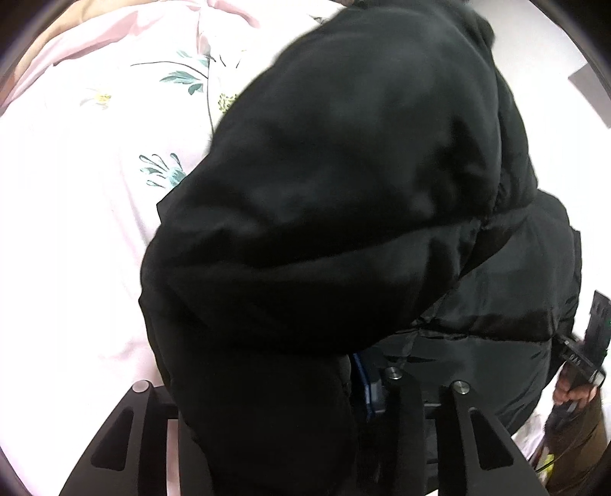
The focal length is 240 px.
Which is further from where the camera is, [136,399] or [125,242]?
[125,242]

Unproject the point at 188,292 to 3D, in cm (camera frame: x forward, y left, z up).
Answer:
(5.7, 3.1, -0.7)

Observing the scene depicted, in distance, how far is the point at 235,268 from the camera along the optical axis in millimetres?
55

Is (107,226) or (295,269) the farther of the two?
(107,226)

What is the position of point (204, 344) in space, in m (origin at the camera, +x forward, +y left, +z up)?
(0.060, 0.028, -0.022)

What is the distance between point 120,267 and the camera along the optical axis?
0.105m

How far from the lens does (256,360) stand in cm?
6.1

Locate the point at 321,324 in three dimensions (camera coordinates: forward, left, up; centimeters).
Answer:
(6.2, -0.5, -1.5)

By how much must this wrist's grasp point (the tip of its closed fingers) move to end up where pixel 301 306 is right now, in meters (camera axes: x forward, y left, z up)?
(-0.072, 0.000, 0.025)

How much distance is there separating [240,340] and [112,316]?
9.7 cm

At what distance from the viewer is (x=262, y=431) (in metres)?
0.048

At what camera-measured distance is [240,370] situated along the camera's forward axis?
0.058m

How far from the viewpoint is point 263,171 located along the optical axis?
4.9cm

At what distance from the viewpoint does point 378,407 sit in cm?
6.4

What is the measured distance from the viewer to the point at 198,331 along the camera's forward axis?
61mm

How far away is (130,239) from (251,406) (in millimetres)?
117

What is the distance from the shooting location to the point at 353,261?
0.182 feet

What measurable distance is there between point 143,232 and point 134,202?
2.1 centimetres

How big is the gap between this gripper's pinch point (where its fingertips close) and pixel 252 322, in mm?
75

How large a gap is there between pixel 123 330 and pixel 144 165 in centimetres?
10.6

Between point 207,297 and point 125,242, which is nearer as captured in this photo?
point 207,297

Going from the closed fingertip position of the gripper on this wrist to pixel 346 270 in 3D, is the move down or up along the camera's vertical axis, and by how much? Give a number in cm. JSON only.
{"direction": "up", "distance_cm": 3.4}

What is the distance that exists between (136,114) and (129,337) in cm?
16.0
